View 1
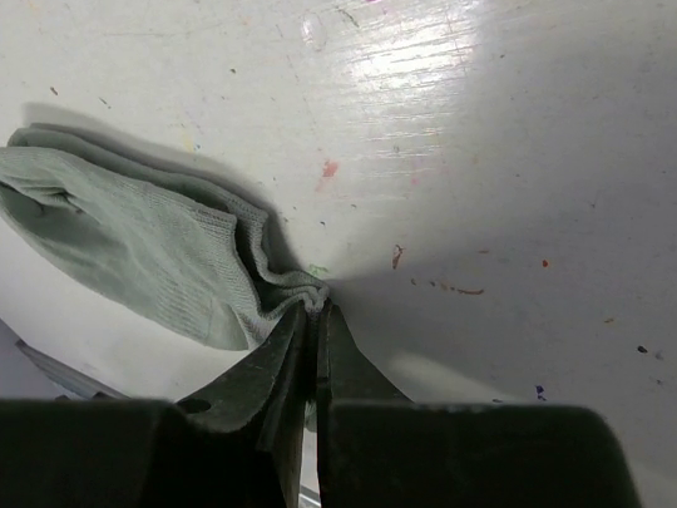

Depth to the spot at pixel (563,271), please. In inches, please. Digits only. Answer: 3.9
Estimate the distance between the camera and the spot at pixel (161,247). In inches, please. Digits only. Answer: 6.5
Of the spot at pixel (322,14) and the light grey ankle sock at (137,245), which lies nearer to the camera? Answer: spot at pixel (322,14)
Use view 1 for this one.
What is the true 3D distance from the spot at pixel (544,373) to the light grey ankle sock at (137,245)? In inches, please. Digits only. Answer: 5.5
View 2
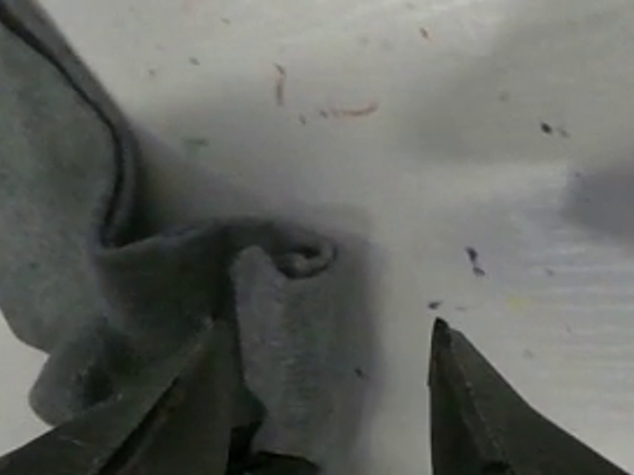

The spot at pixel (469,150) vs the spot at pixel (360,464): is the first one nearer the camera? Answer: yes
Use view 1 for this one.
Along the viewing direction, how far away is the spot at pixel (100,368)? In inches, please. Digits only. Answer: 17.7
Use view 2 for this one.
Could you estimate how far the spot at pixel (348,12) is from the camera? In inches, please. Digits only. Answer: 6.6
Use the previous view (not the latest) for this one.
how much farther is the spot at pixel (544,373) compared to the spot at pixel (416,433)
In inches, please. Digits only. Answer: 3.5
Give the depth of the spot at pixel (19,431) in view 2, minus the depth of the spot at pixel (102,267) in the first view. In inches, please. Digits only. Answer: 4.6
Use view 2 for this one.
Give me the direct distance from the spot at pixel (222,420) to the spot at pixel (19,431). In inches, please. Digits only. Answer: 7.9
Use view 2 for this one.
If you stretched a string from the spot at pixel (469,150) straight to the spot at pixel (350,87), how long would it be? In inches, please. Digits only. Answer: 1.0
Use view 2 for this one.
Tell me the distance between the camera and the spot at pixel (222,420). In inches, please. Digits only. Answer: 5.6
